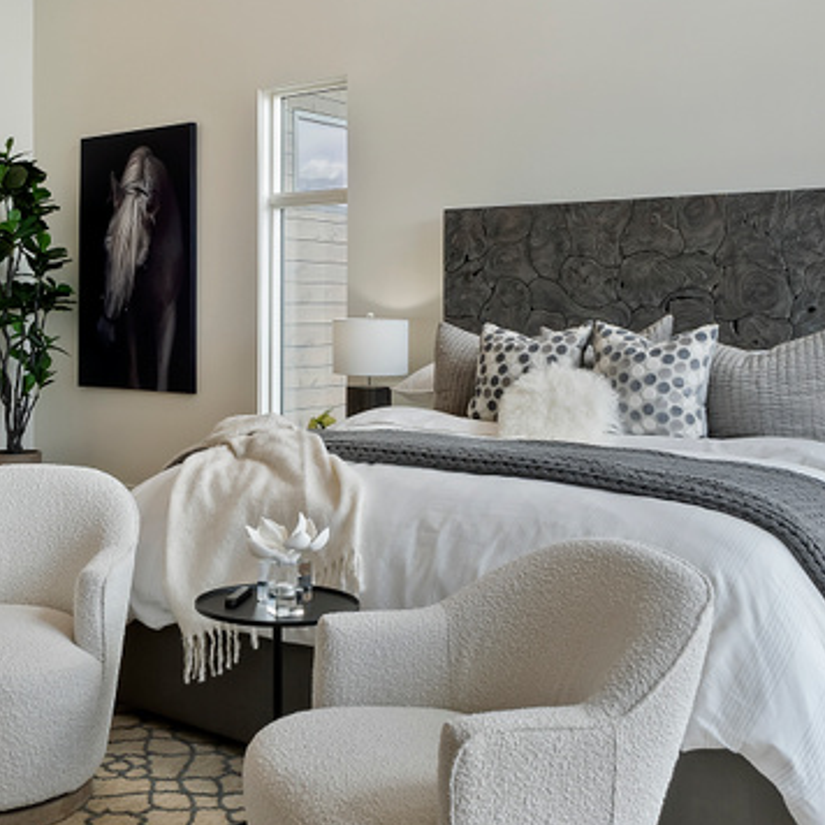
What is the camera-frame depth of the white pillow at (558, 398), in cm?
384.6
